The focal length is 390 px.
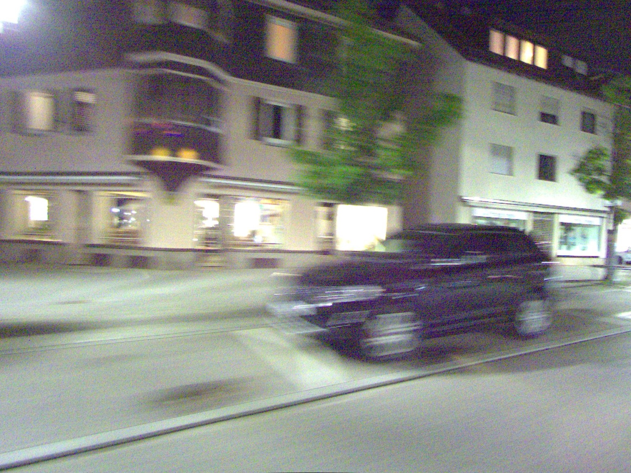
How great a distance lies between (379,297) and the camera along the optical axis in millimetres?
4601

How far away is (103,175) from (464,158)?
15.1 metres

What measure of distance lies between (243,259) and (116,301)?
7.10 m

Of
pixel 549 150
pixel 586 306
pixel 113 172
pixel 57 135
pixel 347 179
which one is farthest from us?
pixel 549 150

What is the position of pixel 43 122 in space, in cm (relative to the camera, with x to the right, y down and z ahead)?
(-992, -400, 1418)

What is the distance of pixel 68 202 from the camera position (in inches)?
553

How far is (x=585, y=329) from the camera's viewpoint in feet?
21.2

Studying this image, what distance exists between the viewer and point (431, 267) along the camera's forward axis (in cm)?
495

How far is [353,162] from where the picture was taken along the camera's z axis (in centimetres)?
735

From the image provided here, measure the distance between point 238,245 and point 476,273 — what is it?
32.3 ft

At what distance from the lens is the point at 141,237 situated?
1350cm

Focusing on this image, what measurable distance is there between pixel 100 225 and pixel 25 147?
426 centimetres

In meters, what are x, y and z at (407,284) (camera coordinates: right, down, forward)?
(1.08, 0.54, 4.56)

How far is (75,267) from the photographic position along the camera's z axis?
11.2 m

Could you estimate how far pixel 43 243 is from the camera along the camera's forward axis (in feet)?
46.3

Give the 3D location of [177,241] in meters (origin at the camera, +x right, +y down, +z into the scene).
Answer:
(-4.62, 0.17, 12.99)

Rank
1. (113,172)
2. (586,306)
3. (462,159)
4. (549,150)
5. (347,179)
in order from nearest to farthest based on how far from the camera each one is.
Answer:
1. (347,179)
2. (586,306)
3. (113,172)
4. (462,159)
5. (549,150)

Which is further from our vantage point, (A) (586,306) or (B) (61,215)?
(B) (61,215)

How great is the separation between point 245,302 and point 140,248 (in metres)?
7.34

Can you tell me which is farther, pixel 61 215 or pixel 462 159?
pixel 462 159

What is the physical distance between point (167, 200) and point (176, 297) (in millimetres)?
6282

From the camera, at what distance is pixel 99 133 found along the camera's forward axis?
13.5 m

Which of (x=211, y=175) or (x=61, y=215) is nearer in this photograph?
(x=211, y=175)
